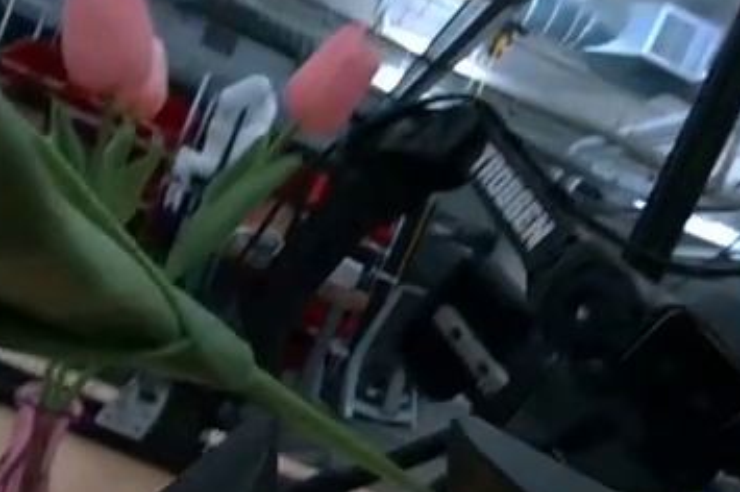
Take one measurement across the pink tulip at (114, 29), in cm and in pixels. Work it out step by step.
Actual span: about 3.3 cm
Edge pixels: (62, 32), (150, 28)
Span in pixels = sqrt((150 - 62)^2 + (32 - 28)^2) = 88 px
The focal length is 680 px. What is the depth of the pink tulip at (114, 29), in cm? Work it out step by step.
Depth = focal length * actual span / span in pixels = 680 * 3.3 / 88 = 25.5 cm
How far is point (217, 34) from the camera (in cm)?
443.2
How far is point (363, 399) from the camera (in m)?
3.115
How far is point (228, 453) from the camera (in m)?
0.089
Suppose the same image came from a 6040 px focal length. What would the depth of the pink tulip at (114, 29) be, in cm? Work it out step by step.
Depth = focal length * actual span / span in pixels = 6040 * 3.3 / 88 = 226.5 cm
